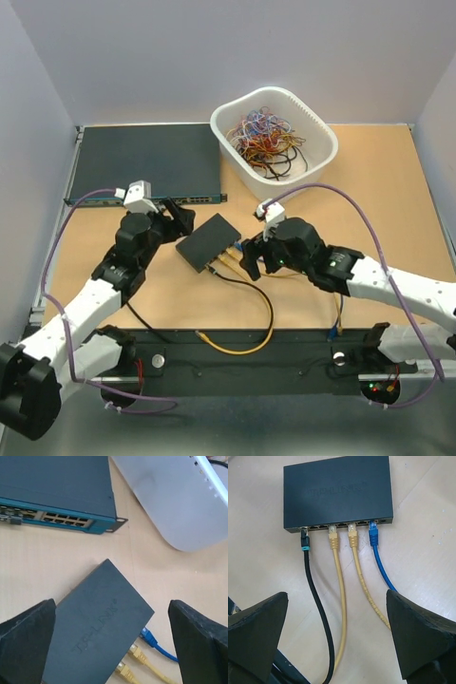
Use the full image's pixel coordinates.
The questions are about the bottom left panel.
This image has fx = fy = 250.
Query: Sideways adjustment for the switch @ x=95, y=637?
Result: 24 mm to the left
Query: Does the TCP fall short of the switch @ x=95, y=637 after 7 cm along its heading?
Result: Nope
